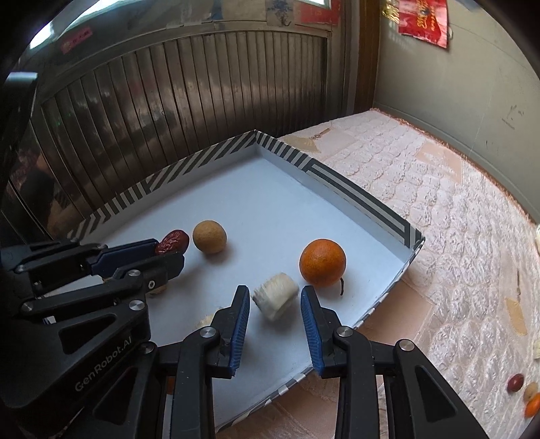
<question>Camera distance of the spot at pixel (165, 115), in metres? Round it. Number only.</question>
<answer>0.26</answer>
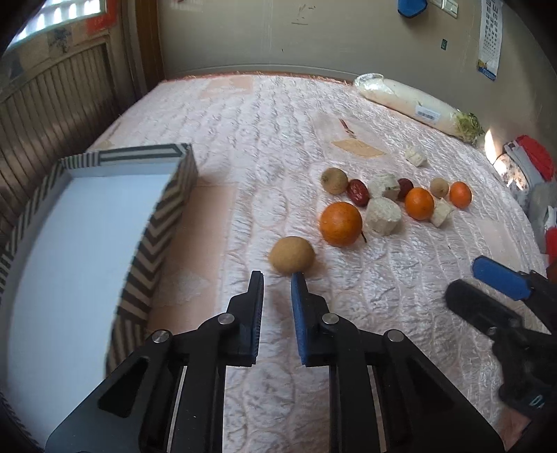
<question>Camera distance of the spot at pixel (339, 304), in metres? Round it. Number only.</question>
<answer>0.13</answer>
